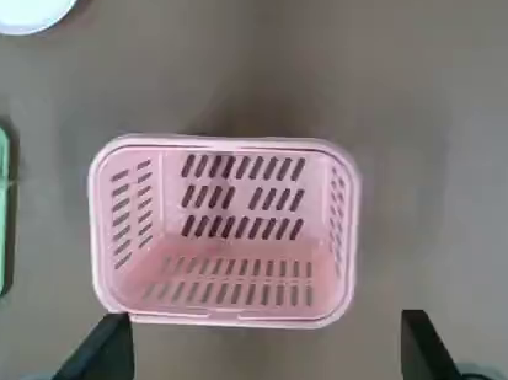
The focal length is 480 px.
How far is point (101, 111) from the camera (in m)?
0.62
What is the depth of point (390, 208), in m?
0.63
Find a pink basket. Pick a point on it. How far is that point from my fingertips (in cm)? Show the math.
Where the fingertips would meet: pixel (270, 315), depth ~ 15.6 cm
Pink basket: pixel (217, 231), depth ~ 64.1 cm
Ahead = object depth - fingertip depth = 64.1 - 15.6 = 48.5 cm
Right of the fingertips ~ -9.8 cm
Down from the fingertips ~ 5.7 cm
Distance = sqrt(ahead**2 + right**2 + down**2) = sqrt(48.5**2 + (-9.8)**2 + 5.7**2) = 49.8 cm
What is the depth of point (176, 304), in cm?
51.2
